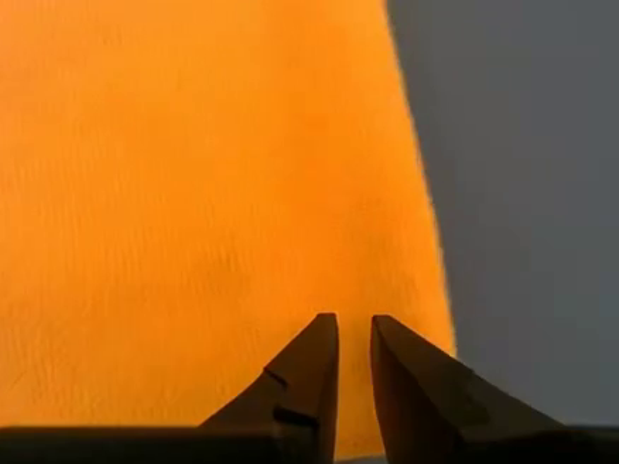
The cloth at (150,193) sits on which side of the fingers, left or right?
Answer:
Left.
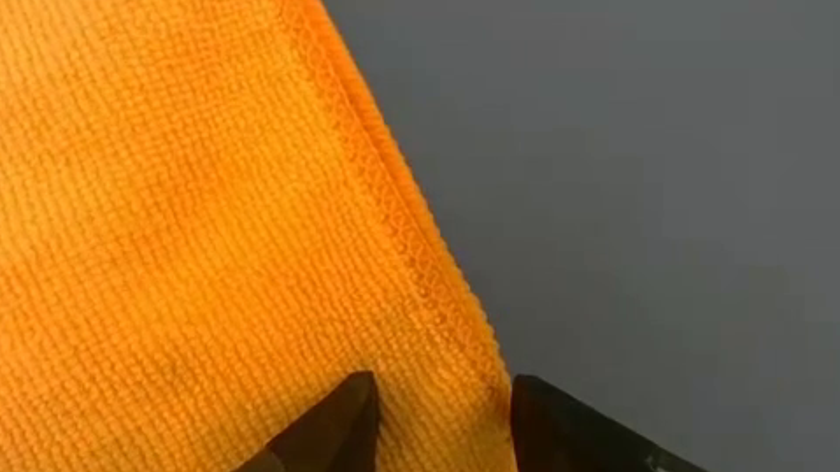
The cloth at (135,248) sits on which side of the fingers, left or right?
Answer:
Left.
